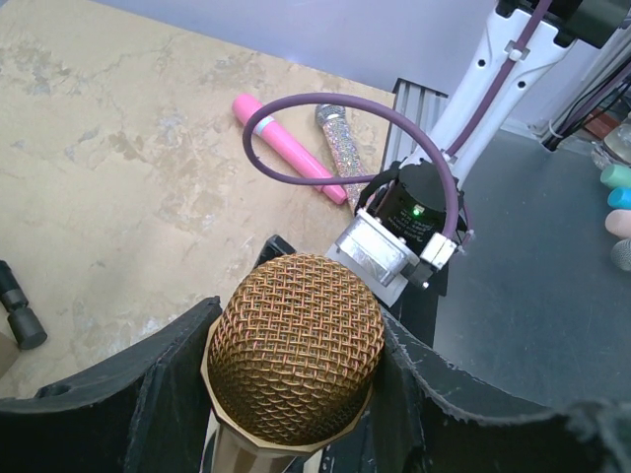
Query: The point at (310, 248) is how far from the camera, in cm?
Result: 60.7 cm.
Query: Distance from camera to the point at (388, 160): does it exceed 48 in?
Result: No.
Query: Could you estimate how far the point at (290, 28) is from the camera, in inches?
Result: 29.9 in.
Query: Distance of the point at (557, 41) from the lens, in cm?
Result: 30.0 cm.
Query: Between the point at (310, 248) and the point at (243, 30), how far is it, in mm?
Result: 451 mm.
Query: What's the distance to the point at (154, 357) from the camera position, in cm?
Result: 8.9 cm.
